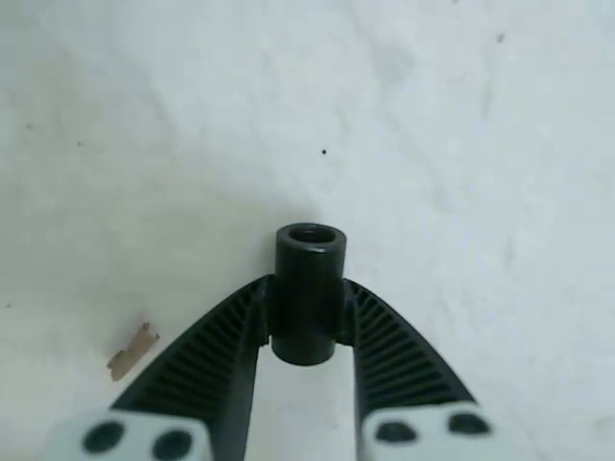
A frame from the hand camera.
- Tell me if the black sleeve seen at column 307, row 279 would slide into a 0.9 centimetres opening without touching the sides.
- no
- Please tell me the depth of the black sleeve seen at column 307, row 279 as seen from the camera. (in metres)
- roughly 0.112 metres
